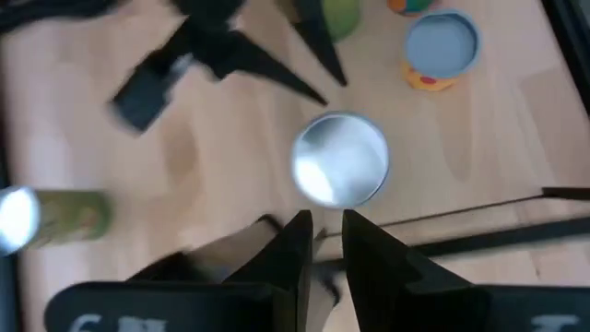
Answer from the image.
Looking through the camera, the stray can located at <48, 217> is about 12.2 in away.
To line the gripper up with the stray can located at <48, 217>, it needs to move 10.7 in left.
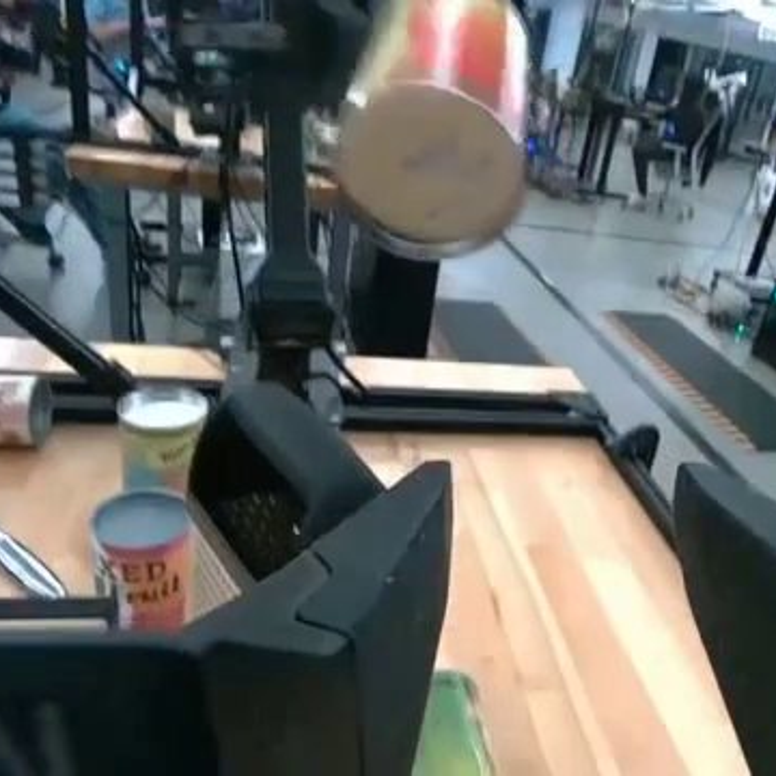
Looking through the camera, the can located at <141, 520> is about 18.0 in away.
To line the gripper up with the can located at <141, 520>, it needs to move 9.6 in left.
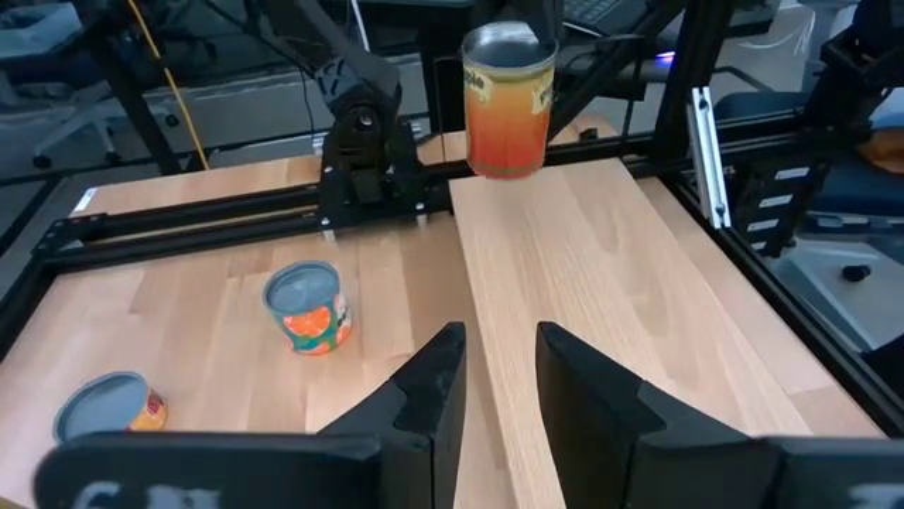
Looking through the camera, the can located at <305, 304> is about 15.0 in away.
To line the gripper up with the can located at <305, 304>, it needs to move 5.4 in left.
